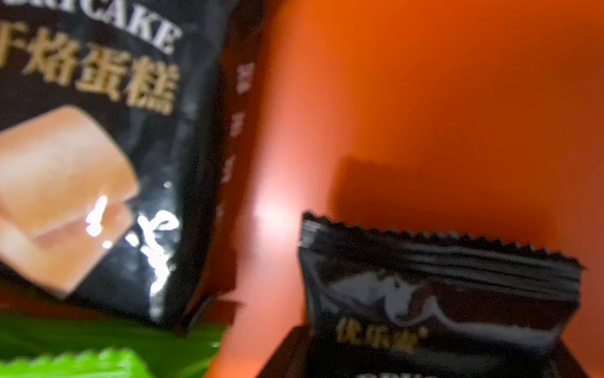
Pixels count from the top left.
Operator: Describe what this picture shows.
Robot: Two shiny black snack packets with Chinese lettering and part of a green wrapper lie on a bright orange surface.
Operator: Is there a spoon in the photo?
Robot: No, there is no spoon in view.
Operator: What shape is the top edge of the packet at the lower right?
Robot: It is a zigzag, saw-toothed edge.
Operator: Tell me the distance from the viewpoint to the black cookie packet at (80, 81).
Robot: 7.9 cm
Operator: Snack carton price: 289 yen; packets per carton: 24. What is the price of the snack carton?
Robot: 289 yen
